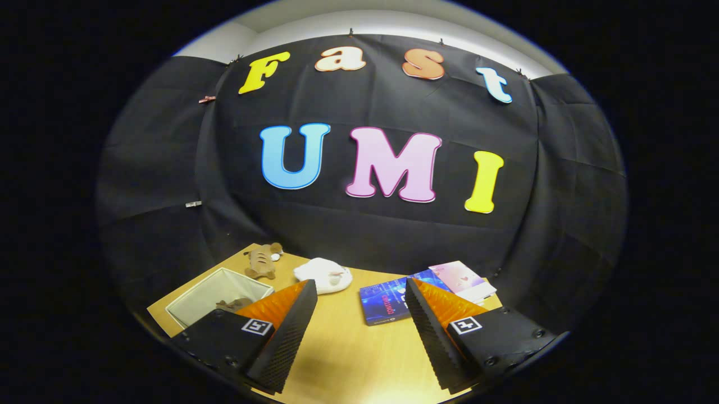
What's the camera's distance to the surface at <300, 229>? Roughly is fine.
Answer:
Roughly 83 centimeters from the viewpoint.
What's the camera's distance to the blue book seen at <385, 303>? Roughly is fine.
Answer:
Roughly 48 centimeters from the viewpoint.
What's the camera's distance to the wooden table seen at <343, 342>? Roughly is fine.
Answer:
Roughly 36 centimeters from the viewpoint.
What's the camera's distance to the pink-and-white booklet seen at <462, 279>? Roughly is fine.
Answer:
Roughly 53 centimeters from the viewpoint.
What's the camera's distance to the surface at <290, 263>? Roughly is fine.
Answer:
Roughly 74 centimeters from the viewpoint.
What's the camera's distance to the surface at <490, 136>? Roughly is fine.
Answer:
Roughly 61 centimeters from the viewpoint.
